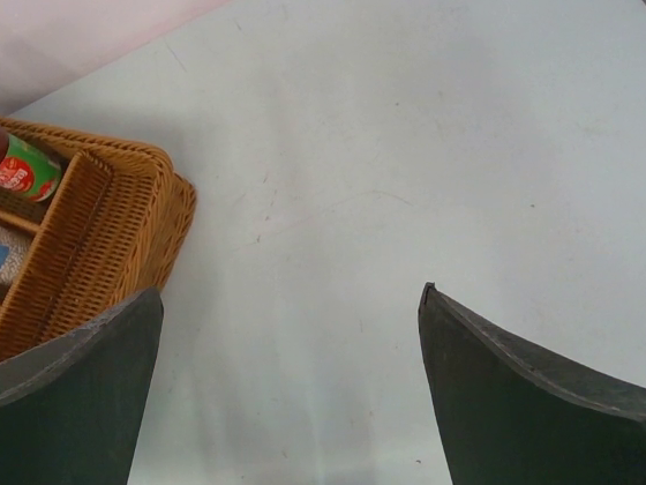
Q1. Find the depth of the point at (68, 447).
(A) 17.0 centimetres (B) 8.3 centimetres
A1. (B)

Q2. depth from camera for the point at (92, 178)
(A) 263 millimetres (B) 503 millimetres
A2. (B)

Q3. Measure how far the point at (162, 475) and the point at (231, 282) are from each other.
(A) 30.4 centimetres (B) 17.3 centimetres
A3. (B)

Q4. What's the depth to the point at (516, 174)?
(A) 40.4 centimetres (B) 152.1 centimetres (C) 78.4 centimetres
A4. (A)

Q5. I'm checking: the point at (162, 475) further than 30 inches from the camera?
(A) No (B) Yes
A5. (A)

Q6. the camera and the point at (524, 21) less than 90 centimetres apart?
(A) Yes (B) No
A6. (A)

